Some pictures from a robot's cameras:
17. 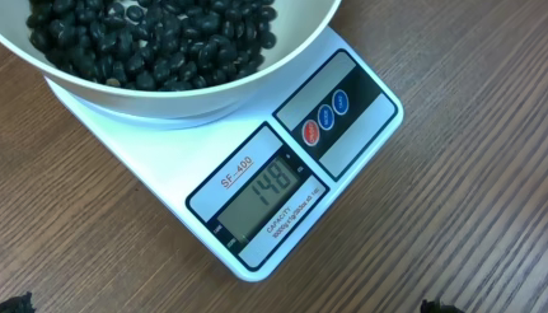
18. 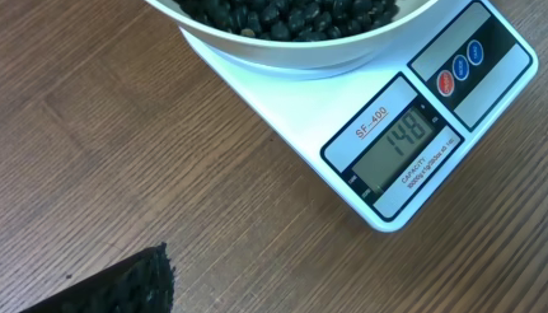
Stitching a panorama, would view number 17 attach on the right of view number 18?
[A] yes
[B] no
[A] yes
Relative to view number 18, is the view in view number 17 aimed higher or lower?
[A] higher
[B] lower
[A] higher
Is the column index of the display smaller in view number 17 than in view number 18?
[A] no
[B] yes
[B] yes
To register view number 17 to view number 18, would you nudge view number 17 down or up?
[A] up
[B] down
[A] up
